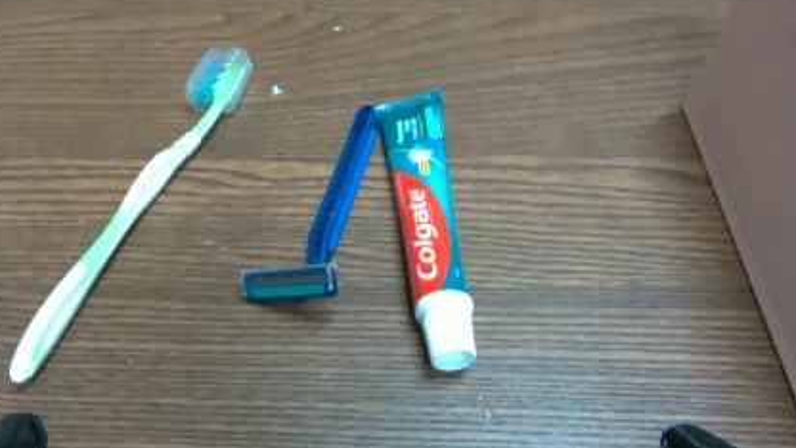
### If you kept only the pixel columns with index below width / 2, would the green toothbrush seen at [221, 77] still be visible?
yes

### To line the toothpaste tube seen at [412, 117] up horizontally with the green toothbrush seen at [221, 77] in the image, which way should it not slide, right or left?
right

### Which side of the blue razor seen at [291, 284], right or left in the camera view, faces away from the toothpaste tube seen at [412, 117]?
left

